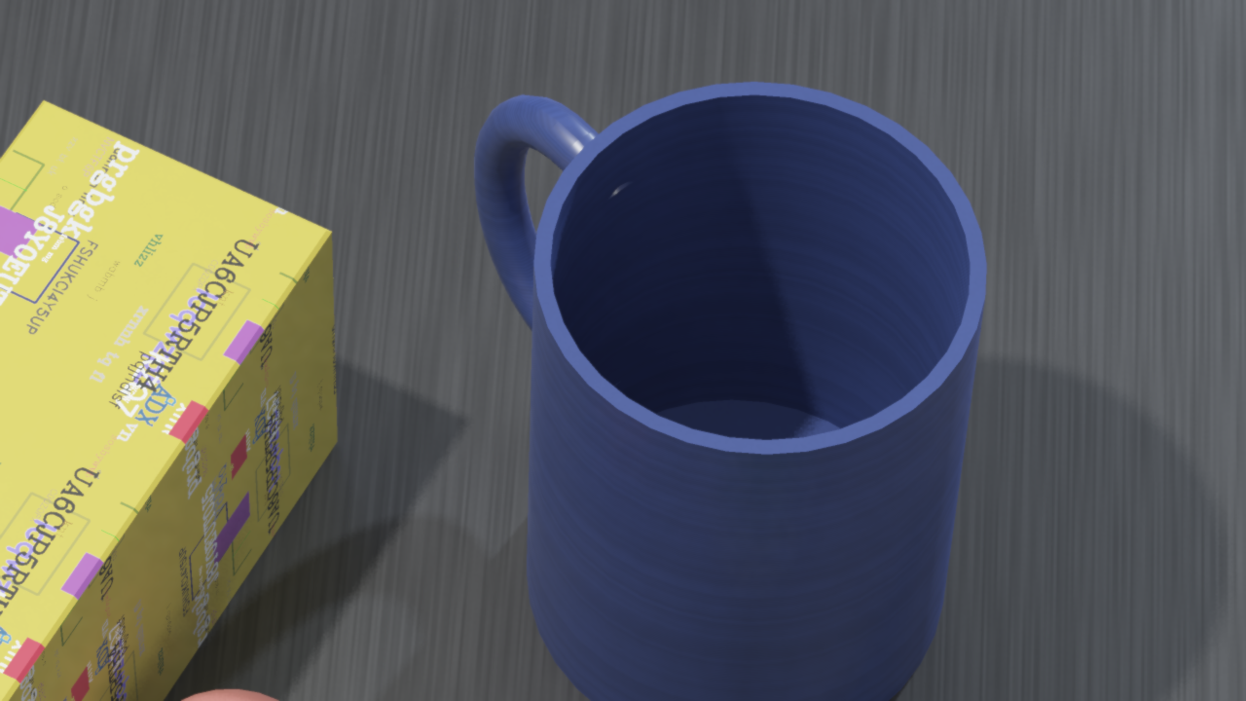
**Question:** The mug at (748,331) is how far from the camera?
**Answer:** around 114.4 cm

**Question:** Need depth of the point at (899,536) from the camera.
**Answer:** around 107.8 cm

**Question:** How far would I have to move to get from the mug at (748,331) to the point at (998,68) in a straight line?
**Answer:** around 10.6 cm

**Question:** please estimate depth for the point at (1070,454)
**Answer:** around 116.4 cm

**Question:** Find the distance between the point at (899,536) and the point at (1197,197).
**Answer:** around 15.4 cm

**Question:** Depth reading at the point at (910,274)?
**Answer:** around 110.1 cm

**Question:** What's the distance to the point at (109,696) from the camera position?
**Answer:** around 109.4 cm

